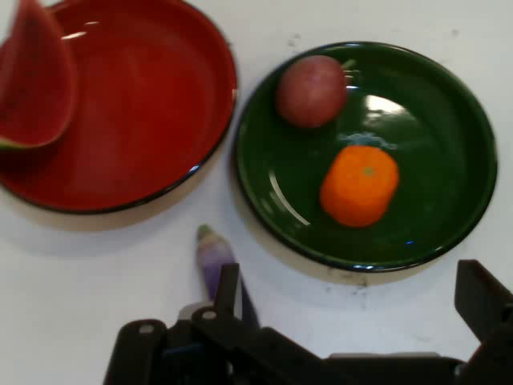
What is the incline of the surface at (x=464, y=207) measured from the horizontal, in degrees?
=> approx. 51 deg
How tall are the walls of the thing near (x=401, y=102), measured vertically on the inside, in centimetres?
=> approx. 3 cm
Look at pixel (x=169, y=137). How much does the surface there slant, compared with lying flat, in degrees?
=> approx. 1 deg
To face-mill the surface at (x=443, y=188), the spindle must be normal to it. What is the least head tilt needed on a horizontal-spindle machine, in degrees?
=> approx. 83 deg
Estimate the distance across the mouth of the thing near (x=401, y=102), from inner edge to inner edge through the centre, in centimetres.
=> approx. 21 cm
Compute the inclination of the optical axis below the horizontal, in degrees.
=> approx. 67 deg
